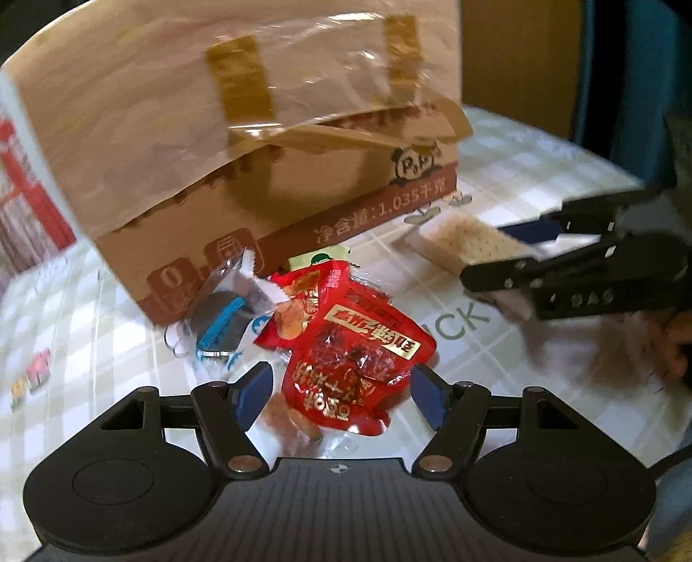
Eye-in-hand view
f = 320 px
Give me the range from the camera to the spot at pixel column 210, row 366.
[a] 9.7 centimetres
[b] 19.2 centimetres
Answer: b
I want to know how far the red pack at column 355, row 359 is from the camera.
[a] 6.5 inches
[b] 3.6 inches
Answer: a
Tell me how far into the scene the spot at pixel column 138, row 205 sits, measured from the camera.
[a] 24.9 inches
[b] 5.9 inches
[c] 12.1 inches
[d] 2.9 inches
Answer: b
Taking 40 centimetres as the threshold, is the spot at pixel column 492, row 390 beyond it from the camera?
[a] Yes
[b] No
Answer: b
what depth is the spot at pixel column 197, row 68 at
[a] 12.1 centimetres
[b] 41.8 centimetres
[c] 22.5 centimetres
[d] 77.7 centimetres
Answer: a
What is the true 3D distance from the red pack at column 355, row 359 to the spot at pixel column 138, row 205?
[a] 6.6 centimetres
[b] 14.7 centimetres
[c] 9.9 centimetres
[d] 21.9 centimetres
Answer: b
